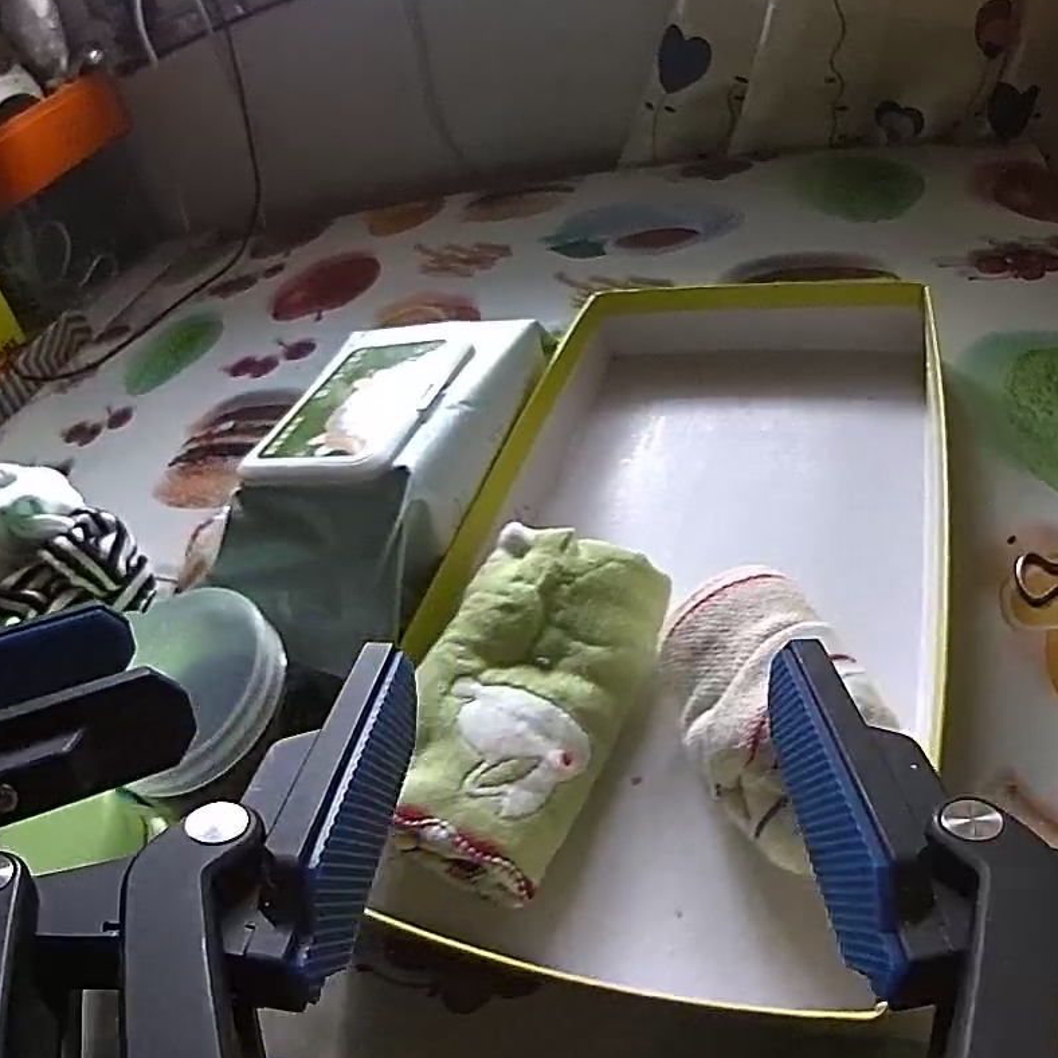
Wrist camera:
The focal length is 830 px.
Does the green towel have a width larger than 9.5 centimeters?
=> No.
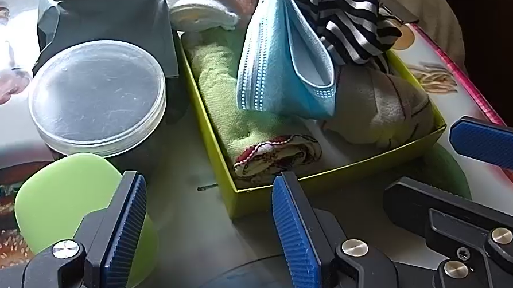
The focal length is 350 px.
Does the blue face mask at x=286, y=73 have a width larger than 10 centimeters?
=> No.
